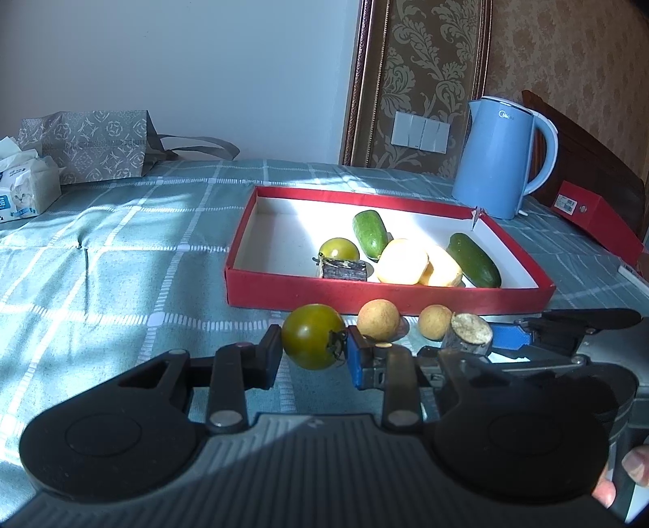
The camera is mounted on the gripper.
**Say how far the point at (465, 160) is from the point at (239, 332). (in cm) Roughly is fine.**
Just about 55 centimeters.

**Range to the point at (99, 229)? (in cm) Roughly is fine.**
Estimated at 29 centimeters.

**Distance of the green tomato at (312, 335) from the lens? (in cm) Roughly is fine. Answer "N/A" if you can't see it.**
13 centimeters.

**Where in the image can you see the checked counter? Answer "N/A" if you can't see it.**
(102, 260)

